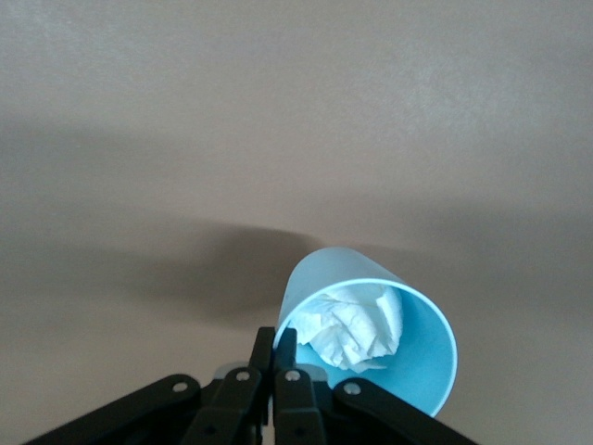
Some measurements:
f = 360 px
What is the depth value of pixel 381,342? Write numbers in words.
One hundred eighty-three millimetres.
In this picture, how far from the camera is pixel 281,427? Write numbers in words.
Eighty-nine millimetres.
What is the distance between the camera and pixel 514,297? Write numbers in words.
Two hundred eighty-three millimetres.
At what distance from the camera does pixel 380,257 appear? Write numbers in words.
Two hundred sixty-two millimetres.
Estimate how far from the lens pixel 190,253 is. Write numbers in words.
Two hundred forty-eight millimetres.
Which is nearer in depth, pixel 420,20 or pixel 491,391?
Pixel 420,20.
